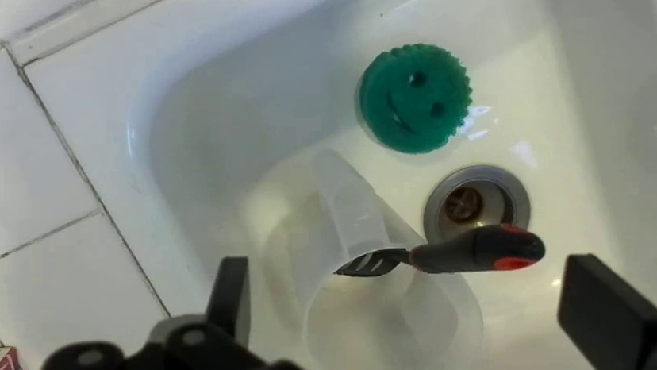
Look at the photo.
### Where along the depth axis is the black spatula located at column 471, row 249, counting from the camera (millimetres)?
about 297 mm

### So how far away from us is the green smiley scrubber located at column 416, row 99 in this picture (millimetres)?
about 528 mm

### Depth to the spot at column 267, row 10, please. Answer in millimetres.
about 346 mm

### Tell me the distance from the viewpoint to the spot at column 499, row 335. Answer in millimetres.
about 624 mm

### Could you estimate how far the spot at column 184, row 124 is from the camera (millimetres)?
about 491 mm

